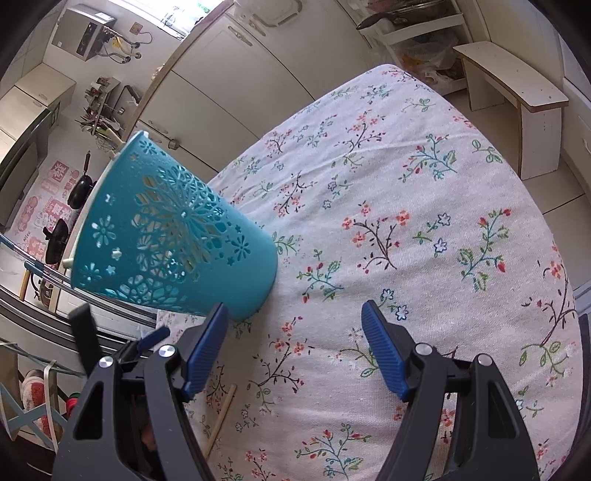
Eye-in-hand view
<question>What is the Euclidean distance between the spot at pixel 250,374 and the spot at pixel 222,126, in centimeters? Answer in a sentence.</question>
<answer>The vector from the spot at pixel 250,374 to the spot at pixel 222,126 has a length of 116.6cm.</answer>
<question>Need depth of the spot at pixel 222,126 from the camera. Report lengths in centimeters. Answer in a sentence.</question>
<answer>The spot at pixel 222,126 sits 101.1cm from the camera.</answer>
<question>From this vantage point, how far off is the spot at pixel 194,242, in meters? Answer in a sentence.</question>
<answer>The estimated depth of the spot at pixel 194,242 from the camera is 0.139m.</answer>
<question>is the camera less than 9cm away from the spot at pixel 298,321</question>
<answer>No</answer>
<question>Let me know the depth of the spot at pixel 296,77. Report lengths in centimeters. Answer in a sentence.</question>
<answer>In camera coordinates, the spot at pixel 296,77 has a depth of 79.6cm.</answer>
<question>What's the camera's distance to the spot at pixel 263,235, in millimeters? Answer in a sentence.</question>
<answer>The spot at pixel 263,235 lies at roughly 210mm from the camera.</answer>
